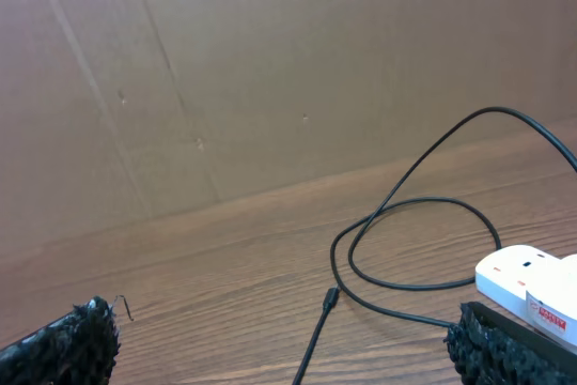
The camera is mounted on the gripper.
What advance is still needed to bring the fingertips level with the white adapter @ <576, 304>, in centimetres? Depth-wise, along the approach, the white adapter @ <576, 304> lies in front of the fingers by 10.1 cm.
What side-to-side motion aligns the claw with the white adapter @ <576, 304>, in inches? To line the gripper up with the white adapter @ <576, 304>, it needs to move 7.2 in to the right.
